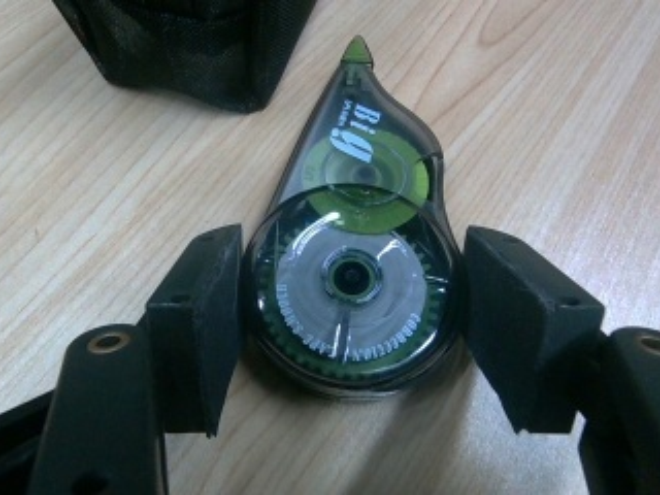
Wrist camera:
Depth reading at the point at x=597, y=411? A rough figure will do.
around 68 millimeters

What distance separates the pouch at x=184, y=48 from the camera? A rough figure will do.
around 113 millimeters

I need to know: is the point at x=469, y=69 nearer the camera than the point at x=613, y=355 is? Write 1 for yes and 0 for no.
0

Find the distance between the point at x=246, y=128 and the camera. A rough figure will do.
around 131 millimeters

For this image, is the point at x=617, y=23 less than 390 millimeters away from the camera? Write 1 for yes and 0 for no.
1

